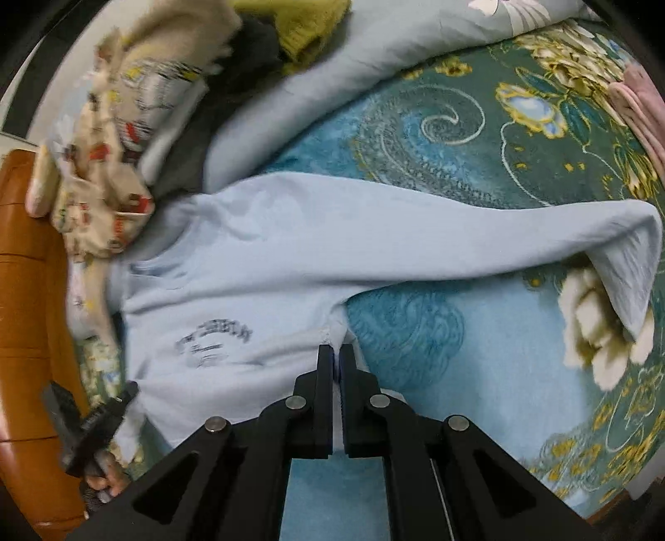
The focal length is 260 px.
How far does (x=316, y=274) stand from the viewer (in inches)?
8.09

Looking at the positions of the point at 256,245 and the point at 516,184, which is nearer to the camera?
the point at 516,184

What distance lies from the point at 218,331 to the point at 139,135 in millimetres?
228

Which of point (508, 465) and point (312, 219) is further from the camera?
point (312, 219)

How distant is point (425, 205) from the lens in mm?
185

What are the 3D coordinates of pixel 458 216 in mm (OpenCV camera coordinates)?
(97, -50, 174)

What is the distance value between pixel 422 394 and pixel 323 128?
0.27 meters

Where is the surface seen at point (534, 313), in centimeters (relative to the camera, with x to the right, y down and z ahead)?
(15.1, 2.3, 14.5)

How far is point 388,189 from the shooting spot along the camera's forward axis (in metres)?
0.20

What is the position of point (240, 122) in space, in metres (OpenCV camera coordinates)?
(-0.100, -0.175, 0.226)

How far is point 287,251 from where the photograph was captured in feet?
0.72

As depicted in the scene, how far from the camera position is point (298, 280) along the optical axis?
0.21 meters

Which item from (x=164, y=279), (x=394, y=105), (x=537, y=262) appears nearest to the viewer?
(x=537, y=262)

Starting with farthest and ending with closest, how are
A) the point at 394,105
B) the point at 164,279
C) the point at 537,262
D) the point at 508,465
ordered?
the point at 164,279 > the point at 394,105 > the point at 537,262 > the point at 508,465

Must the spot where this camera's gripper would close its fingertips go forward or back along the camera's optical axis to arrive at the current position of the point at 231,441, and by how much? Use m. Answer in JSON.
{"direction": "back", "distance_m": 0.069}

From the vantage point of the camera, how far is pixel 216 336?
0.794 ft

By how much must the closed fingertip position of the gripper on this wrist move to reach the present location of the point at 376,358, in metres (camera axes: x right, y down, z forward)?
(0.034, 0.023, 0.062)

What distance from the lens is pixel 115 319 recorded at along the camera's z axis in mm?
345

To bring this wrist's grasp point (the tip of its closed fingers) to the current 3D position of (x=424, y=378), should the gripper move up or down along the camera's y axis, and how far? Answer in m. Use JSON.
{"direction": "down", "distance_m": 0.037}

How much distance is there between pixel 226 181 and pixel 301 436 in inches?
10.10

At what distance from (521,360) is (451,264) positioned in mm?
94

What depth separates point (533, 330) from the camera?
0.14 meters

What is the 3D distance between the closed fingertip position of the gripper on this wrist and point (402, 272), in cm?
8.6

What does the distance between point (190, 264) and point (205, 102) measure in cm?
18.9

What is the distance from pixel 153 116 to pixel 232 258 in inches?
7.02

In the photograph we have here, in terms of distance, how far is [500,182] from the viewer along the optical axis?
162 millimetres

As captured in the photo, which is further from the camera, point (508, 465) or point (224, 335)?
point (224, 335)
